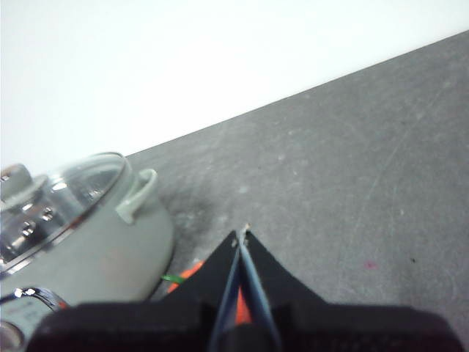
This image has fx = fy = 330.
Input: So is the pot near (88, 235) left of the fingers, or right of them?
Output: left
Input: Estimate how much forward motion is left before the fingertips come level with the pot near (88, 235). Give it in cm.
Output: 16.7
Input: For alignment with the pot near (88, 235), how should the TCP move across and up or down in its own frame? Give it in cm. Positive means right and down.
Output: -14.8, 10.1
